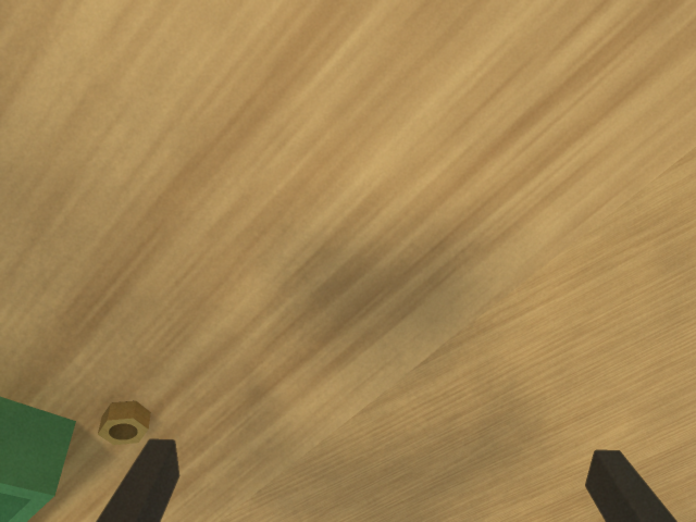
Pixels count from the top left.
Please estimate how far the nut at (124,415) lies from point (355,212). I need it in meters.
0.12 m
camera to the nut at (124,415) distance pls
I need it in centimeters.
19 cm
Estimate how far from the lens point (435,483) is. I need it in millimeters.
285 mm
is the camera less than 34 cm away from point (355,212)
yes
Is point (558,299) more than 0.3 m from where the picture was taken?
no
